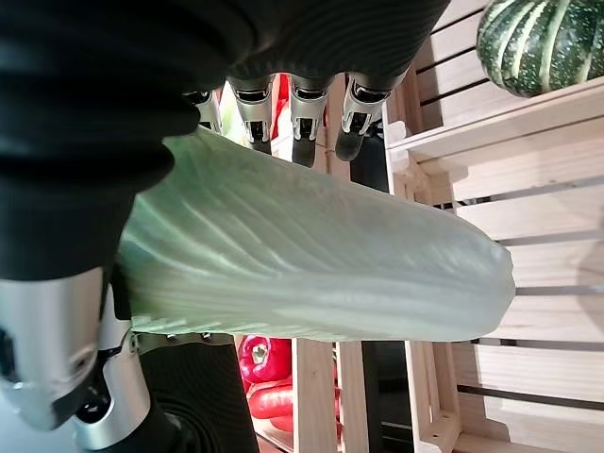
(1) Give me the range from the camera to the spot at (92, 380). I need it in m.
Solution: Roughly 0.083 meters.
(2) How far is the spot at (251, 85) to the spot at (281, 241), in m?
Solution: Roughly 0.065 meters.
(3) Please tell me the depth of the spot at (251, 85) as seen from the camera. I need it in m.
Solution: Roughly 0.118 meters.
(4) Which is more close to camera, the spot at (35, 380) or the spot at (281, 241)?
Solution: The spot at (35, 380).
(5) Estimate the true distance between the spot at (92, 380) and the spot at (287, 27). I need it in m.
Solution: Roughly 0.102 meters.
